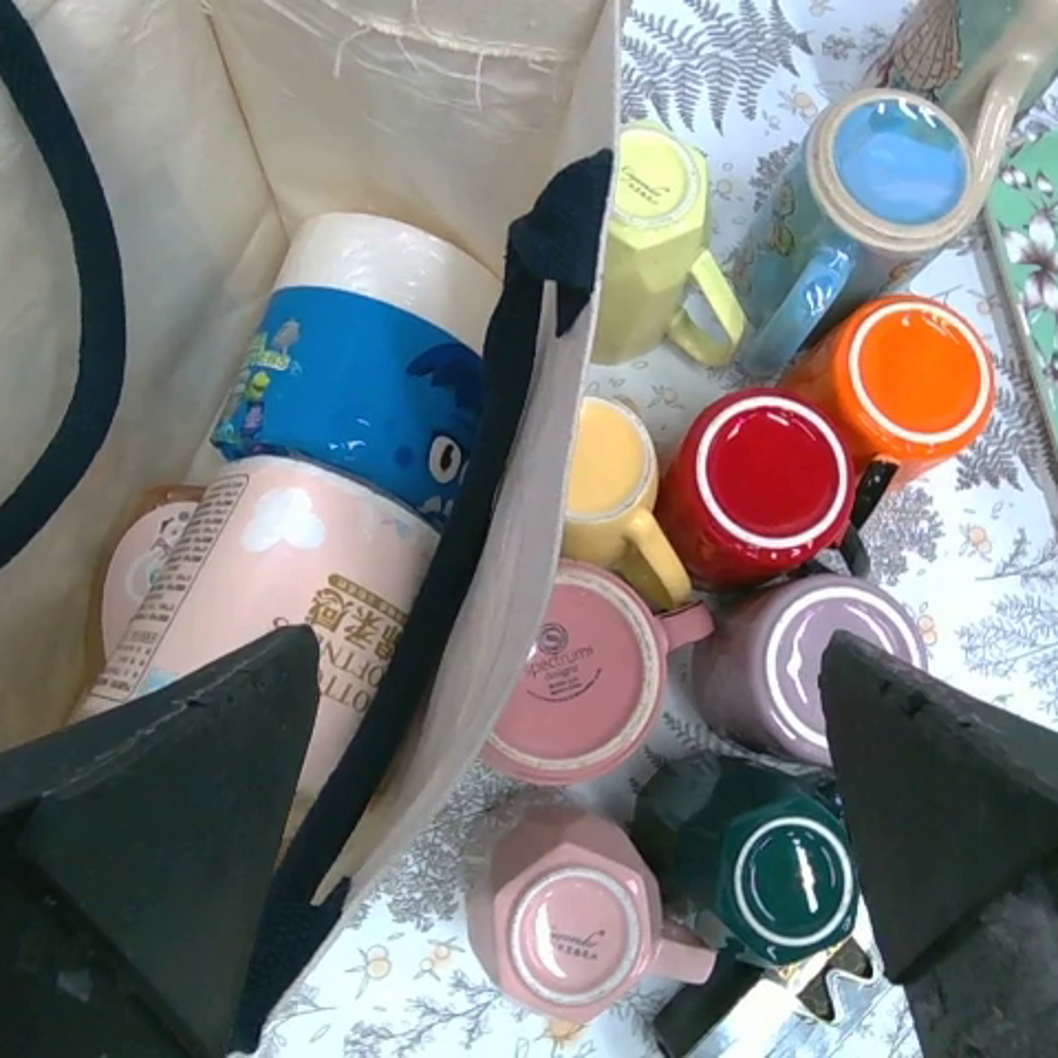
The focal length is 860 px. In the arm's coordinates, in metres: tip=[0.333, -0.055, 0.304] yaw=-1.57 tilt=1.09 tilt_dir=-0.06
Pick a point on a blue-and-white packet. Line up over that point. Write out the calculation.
Blue-and-white packet: pixel (382, 351)
Spot straight below the gripper: (529, 678)
Error right in the image ~ -0.056 m
Error up in the image ~ 0.134 m
Image right, in the arm's axes = (cos(yaw), sin(yaw)) = (cos(-1.57), sin(-1.57)) = (0.001, -1.000)
Image up, in the arm's axes = (-sin(yaw), cos(yaw)) = (1.000, 0.001)
Move = error right * image right + error up * image up = -0.056 * (0.001, -1.000) + 0.134 * (1.000, 0.001) = (0.134, 0.056) m
Target = tip + move = (0.333, -0.055) + (0.134, 0.056) = (0.467, 0.001) m
Distance to move = sqrt(0.134**2 + 0.056**2) = 0.145 m
Already lined up (within 0.02 m)? 0.145 >= 0.02, so no
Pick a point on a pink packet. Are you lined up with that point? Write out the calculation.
Pink packet: pixel (287, 598)
Spot straight below the gripper: (529, 678)
Error right in the image ~ -0.079 m
Error up in the image ~ 0.030 m
Image right, in the arm's axes = (cos(yaw), sin(yaw)) = (cos(-1.57), sin(-1.57)) = (0.001, -1.000)
Image up, in the arm's axes = (-sin(yaw), cos(yaw)) = (1.000, 0.001)
Move = error right * image right + error up * image up = -0.079 * (0.001, -1.000) + 0.030 * (1.000, 0.001) = (0.030, 0.079) m
Target = tip + move = (0.333, -0.055) + (0.030, 0.079) = (0.363, 0.024) m
Distance to move = sqrt(0.030**2 + 0.079**2) = 0.085 m
Lined up (within 0.02 m)? 0.085 >= 0.02, so no
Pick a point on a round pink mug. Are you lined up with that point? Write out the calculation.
Round pink mug: pixel (571, 673)
Spot straight below the gripper: (529, 678)
Error right in the image ~ 0.022 m
Error up in the image ~ 0.008 m
Image right, in the arm's axes = (cos(yaw), sin(yaw)) = (cos(-1.57), sin(-1.57)) = (0.001, -1.000)
Image up, in the arm's axes = (-sin(yaw), cos(yaw)) = (1.000, 0.001)
Move = error right * image right + error up * image up = 0.022 * (0.001, -1.000) + 0.008 * (1.000, 0.001) = (0.008, -0.022) m
Target = tip + move = (0.333, -0.055) + (0.008, -0.022) = (0.341, -0.077) m
Distance to move = sqrt(0.008**2 + (-0.022)**2) = 0.023 m
Lined up (within 0.02 m)? 0.023 >= 0.02, so no
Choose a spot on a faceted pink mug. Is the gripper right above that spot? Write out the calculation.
Faceted pink mug: pixel (571, 922)
Spot straight below the gripper: (529, 678)
Error right in the image ~ 0.025 m
Error up in the image ~ -0.081 m
Image right, in the arm's axes = (cos(yaw), sin(yaw)) = (cos(-1.57), sin(-1.57)) = (0.001, -1.000)
Image up, in the arm's axes = (-sin(yaw), cos(yaw)) = (1.000, 0.001)
Move = error right * image right + error up * image up = 0.025 * (0.001, -1.000) + (-0.081) * (1.000, 0.001) = (-0.081, -0.025) m
Target = tip + move = (0.333, -0.055) + (-0.081, -0.025) = (0.252, -0.080) m
Distance to move = sqrt((-0.081)**2 + (-0.025)**2) = 0.085 m
Lined up (within 0.02 m)? 0.085 >= 0.02, so no
